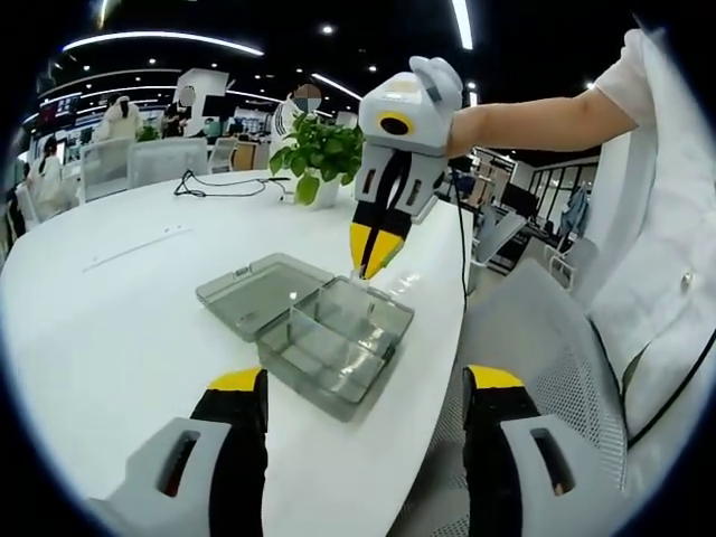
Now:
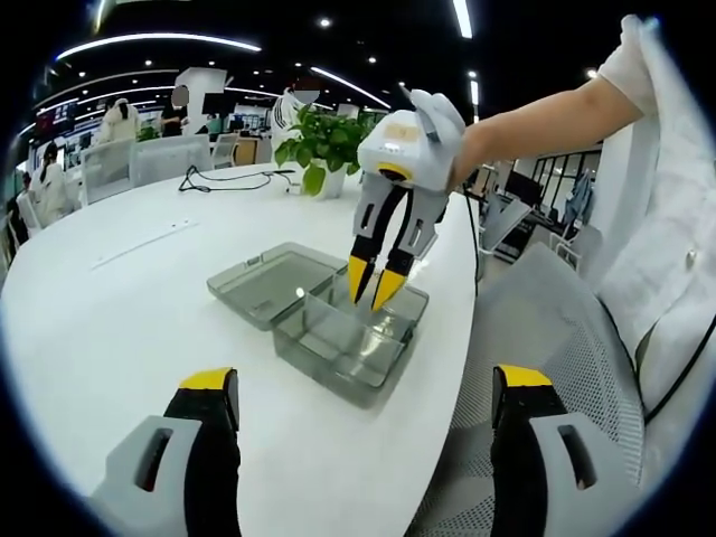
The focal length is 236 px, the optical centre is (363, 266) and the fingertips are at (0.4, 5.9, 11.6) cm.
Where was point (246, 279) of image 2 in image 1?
[234, 289]
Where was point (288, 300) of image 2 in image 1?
[273, 312]
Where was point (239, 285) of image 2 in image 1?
[227, 295]
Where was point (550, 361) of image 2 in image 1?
[535, 379]
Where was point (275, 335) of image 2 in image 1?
[259, 347]
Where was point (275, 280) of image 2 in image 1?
[262, 291]
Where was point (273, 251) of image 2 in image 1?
[262, 261]
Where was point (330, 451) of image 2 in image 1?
[309, 461]
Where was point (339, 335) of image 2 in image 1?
[322, 348]
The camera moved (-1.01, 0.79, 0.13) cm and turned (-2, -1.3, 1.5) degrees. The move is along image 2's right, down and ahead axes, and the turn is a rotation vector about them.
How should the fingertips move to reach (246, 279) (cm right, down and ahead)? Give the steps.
In image 1: (234, 289)
Lens distortion: too large to triangulate
Depth by eye: about 27.2 cm
Right of the camera: about -14.7 cm
Down from the camera: about 1.5 cm
From the fingertips = (right, down, depth) - fingertips = (-14.7, 1.5, 27.2) - (0.4, 5.9, 11.6) = (-15.1, -4.4, 15.6) cm
Between the fingers? no
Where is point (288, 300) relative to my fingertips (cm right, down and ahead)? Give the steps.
In image 1: (273, 312)
Lens distortion: small
Corrected for the turn = (273, 312) rotated by (2, 1.3, -1.5) degrees = (281, 305)
Parallax in x = 281 - 288 = -7 px, too small to triangulate
Depth by eye: about 25.4 cm
Right of the camera: about -8.5 cm
Down from the camera: about 3.8 cm
From the fingertips = (right, down, depth) - fingertips = (-8.5, 3.8, 25.4) - (0.4, 5.9, 11.6) = (-8.9, -2.1, 13.8) cm
Between the fingers? no
